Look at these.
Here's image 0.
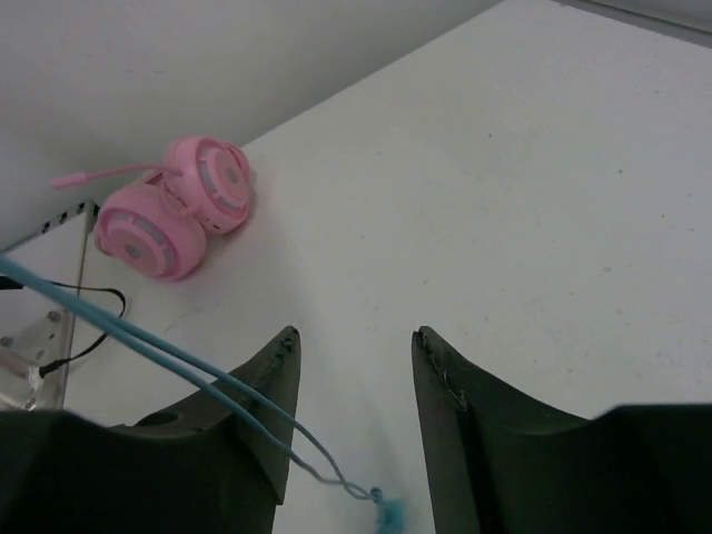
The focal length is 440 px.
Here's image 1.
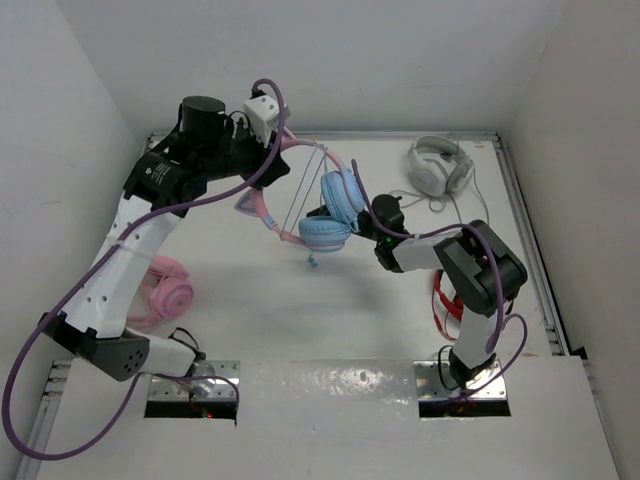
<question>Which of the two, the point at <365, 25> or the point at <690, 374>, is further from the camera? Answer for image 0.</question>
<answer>the point at <365, 25></answer>
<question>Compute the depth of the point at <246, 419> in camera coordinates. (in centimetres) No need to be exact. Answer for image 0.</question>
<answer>8 centimetres</answer>
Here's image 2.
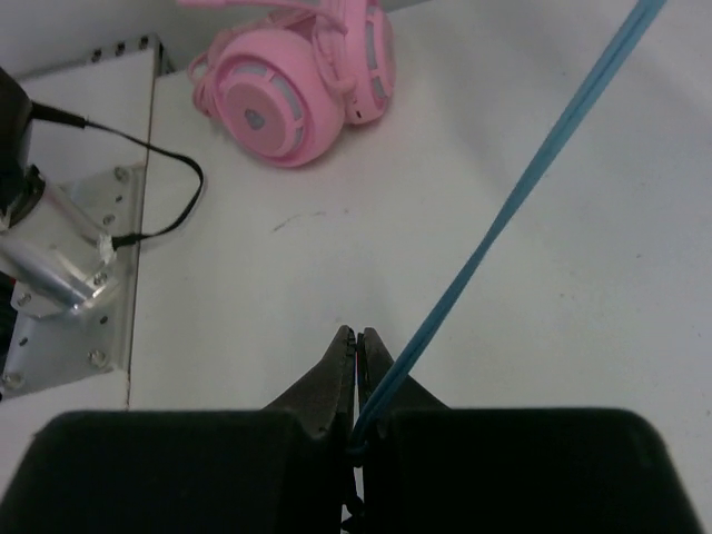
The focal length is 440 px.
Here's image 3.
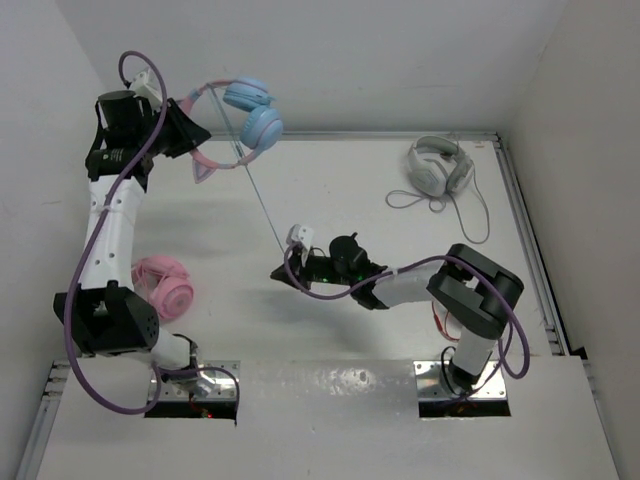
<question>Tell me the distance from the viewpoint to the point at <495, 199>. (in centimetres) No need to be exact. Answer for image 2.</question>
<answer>32 centimetres</answer>
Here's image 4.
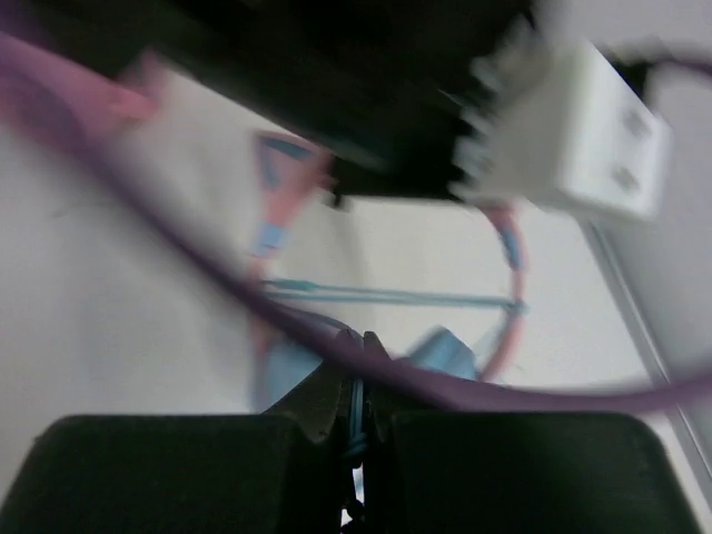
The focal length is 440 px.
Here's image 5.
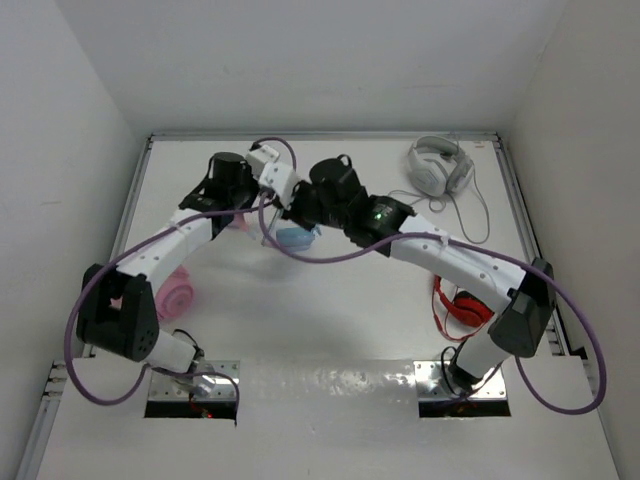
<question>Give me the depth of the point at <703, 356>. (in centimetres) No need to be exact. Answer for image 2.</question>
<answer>24 centimetres</answer>
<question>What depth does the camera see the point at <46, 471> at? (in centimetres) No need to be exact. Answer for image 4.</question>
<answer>3 centimetres</answer>
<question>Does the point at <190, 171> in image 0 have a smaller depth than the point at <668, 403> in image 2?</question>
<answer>no</answer>
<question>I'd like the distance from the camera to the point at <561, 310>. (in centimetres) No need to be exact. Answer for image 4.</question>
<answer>53 centimetres</answer>
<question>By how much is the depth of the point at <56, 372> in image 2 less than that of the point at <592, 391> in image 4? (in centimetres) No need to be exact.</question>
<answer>22 centimetres</answer>
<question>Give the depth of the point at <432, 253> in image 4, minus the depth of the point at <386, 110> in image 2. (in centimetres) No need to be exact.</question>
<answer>10 centimetres</answer>
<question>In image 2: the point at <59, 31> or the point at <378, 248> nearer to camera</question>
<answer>the point at <378, 248></answer>
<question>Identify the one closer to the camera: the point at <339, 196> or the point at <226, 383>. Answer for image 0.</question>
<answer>the point at <226, 383></answer>
